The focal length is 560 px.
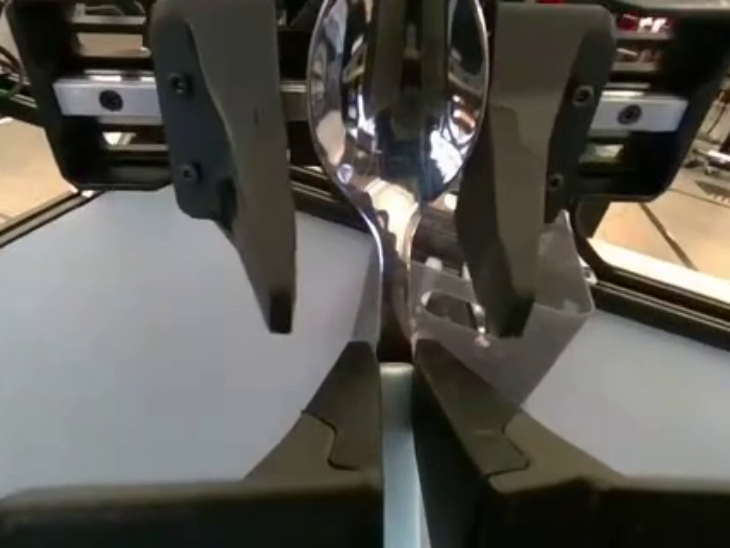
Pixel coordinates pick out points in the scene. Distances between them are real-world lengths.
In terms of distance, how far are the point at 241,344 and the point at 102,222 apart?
0.174m

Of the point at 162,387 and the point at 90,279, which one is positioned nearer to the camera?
the point at 162,387

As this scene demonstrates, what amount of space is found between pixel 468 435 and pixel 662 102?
0.127 metres

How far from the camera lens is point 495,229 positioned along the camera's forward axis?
0.380 ft

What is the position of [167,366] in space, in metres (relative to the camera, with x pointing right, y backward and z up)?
(-0.114, -0.318, -0.054)

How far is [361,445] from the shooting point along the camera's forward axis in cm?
6.7

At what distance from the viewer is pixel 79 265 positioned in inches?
14.83

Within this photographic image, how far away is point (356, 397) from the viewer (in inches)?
3.16

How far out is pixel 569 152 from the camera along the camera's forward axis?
0.477ft

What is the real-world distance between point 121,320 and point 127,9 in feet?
0.784

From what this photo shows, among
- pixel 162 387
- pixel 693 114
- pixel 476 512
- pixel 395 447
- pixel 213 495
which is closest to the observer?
pixel 213 495

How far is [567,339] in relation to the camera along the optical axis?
332 mm

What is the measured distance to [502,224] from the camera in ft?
0.375

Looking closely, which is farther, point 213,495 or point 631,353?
point 631,353

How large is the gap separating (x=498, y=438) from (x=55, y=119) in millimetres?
138

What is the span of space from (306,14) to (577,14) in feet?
0.214

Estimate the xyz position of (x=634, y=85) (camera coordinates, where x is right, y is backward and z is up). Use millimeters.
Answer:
(73, -156, 51)

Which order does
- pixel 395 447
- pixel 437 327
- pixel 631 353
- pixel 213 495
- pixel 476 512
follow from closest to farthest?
1. pixel 213 495
2. pixel 476 512
3. pixel 395 447
4. pixel 437 327
5. pixel 631 353

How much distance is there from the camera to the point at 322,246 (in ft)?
1.613

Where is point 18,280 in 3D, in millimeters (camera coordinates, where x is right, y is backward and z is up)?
(-222, -345, -4)

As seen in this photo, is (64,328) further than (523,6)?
Yes

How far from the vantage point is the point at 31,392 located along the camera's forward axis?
0.275 metres

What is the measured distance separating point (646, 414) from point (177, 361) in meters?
0.321
